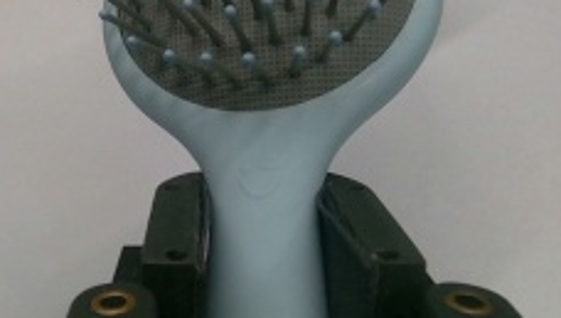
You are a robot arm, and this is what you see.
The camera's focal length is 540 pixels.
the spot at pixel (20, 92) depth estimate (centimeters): 26
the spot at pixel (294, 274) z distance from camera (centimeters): 9
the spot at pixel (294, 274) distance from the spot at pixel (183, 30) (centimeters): 5
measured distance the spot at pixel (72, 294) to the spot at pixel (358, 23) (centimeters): 15
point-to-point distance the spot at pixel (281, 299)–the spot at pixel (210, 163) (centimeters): 3
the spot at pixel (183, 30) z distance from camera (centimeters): 10
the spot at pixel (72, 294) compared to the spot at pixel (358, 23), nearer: spot at pixel (358, 23)
